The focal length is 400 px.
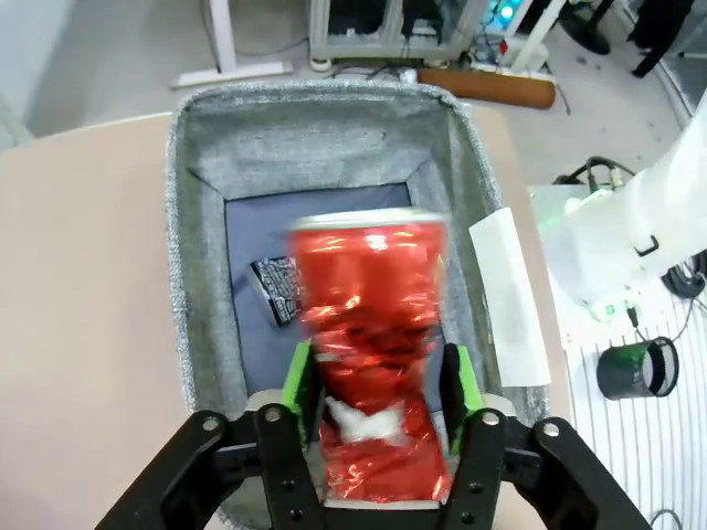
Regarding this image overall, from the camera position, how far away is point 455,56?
1355mm

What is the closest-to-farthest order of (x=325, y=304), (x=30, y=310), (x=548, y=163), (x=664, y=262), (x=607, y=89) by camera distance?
(x=325, y=304) < (x=30, y=310) < (x=664, y=262) < (x=548, y=163) < (x=607, y=89)

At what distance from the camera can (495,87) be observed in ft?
4.321

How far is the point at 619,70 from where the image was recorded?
156.0 cm

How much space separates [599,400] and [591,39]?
2015 millimetres

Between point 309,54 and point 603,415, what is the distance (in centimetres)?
143.9

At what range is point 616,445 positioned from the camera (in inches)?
17.90

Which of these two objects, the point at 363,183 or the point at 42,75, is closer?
the point at 363,183

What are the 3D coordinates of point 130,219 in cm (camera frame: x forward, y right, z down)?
(32.8, -20.5, -4.8)

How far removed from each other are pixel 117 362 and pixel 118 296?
57mm

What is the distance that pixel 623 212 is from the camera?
37.9 centimetres

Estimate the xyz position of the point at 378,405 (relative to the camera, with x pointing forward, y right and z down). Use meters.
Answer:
(0.130, 0.008, 0.046)

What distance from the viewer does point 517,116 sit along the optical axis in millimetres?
1336

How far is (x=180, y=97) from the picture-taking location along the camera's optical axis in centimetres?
133.4

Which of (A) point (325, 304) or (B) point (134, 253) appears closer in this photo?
(A) point (325, 304)

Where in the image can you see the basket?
(207, 221)

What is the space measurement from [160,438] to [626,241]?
0.509m

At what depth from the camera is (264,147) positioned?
1.023 ft
